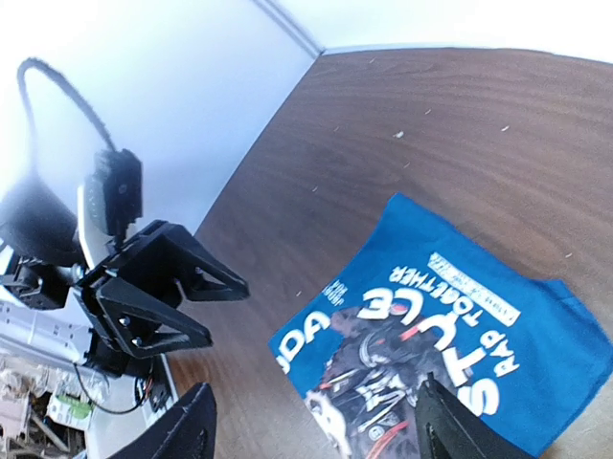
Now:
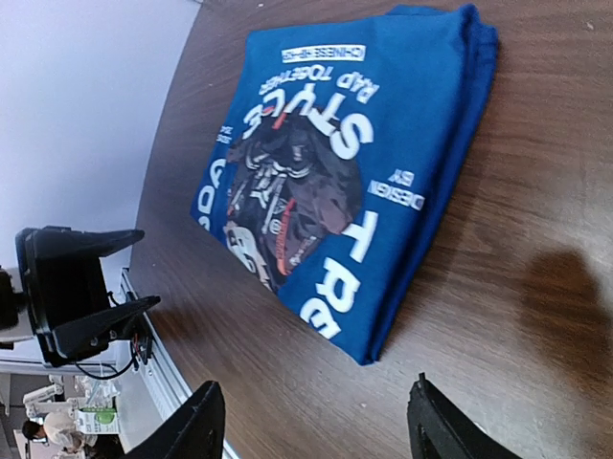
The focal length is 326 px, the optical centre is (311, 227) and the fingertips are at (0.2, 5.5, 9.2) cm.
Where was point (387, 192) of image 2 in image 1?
out of view
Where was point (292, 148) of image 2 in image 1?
[417, 374]
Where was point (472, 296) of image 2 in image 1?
out of view
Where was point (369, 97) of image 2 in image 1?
[505, 372]
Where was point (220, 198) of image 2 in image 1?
[312, 358]
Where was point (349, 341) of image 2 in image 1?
out of view
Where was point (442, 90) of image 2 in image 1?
[563, 411]
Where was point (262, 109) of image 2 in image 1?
[392, 302]
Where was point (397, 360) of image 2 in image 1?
out of view
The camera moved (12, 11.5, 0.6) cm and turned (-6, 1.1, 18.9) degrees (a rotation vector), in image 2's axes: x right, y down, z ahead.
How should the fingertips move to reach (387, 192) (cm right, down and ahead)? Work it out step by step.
In image 1: out of view, so can't triangulate
Depth by eye ≈ 16.7 cm
Right of the camera ≈ 4.0 cm
Down from the camera ≈ -1.9 cm
From the fingertips = (right, down, depth) - fingertips = (4.0, -1.9, 16.7) - (0.2, 5.5, 9.2) = (3.8, -7.4, 7.5) cm
Between the fingers? no
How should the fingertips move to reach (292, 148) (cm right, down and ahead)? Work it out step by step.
In image 1: (417, 374)
Lens distortion: too large to triangulate
Depth by eye ≈ 23.1 cm
Right of the camera = (x - centre x) * depth / focal length = (292 - 311) * 23.1 / 326 = -1.3 cm
Down from the camera = (y - centre y) * depth / focal length = (148 - 227) * 23.1 / 326 = -5.6 cm
From the fingertips = (right, down, depth) - fingertips = (-1.3, -5.6, 23.1) - (0.2, 5.5, 9.2) = (-1.5, -11.1, 13.9) cm
Between the fingers? no
